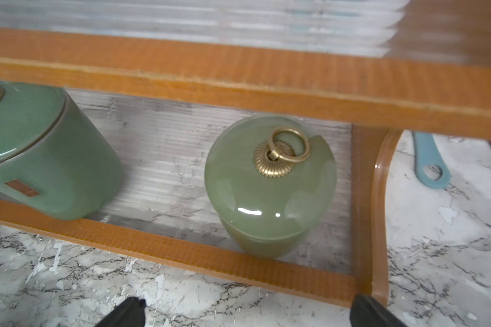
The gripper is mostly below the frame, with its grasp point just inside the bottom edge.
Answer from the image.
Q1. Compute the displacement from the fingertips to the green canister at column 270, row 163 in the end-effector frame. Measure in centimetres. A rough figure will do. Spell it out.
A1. one centimetre to the right; four centimetres up; five centimetres forward

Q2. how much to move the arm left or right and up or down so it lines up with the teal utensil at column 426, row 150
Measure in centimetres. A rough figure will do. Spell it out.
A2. nineteen centimetres to the right; one centimetre up

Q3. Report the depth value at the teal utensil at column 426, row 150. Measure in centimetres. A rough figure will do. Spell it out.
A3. twenty-three centimetres

